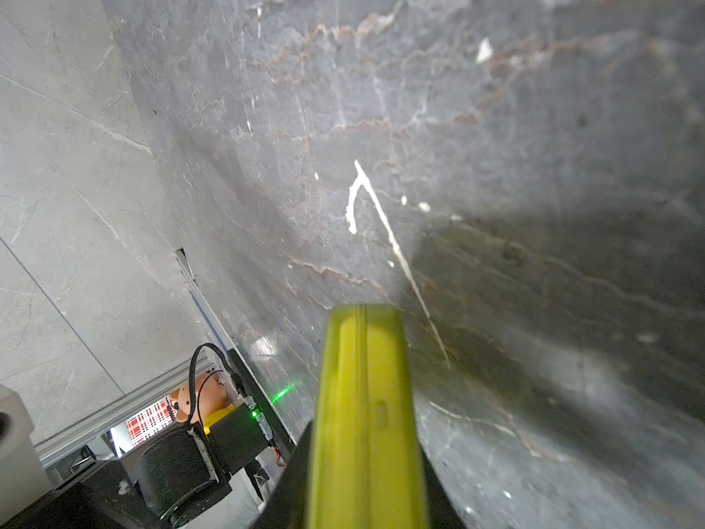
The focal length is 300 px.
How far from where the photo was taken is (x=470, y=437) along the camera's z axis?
105 millimetres

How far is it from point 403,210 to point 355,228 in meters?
0.026

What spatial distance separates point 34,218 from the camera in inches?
15.82

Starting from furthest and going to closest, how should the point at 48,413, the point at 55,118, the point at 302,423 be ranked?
1. the point at 48,413
2. the point at 55,118
3. the point at 302,423

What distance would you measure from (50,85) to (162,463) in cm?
41.6

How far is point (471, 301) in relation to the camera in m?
0.083

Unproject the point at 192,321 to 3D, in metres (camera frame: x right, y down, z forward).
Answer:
(-0.338, 0.113, 0.640)

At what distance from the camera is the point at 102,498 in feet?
0.600

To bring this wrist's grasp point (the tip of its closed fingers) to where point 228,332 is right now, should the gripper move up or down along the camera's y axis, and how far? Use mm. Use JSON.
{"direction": "down", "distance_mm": 40}

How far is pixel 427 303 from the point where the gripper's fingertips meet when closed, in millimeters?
44

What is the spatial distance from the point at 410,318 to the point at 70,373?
67.5 cm

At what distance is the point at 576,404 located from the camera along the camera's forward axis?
7.0cm

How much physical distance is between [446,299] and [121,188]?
521 mm

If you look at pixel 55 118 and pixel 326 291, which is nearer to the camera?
pixel 326 291

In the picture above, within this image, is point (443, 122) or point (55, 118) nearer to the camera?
point (443, 122)

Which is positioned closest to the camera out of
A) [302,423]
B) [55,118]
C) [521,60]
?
[521,60]

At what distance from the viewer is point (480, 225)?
7.3 centimetres

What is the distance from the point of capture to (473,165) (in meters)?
0.068

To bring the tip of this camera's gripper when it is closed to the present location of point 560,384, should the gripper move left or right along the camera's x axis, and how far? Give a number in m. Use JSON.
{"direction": "right", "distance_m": 0.048}

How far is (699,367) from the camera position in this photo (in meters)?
0.050

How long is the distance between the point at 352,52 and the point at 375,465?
3.86 inches

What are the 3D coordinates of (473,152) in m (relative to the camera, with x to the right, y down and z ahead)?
(0.028, -0.024, 0.067)

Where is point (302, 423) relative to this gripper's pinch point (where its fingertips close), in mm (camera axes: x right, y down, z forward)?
(-53, 94, 197)

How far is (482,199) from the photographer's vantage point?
0.229 feet

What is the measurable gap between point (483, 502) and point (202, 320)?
1.828ft

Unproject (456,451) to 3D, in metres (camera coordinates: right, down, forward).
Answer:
(0.041, 0.069, 0.115)
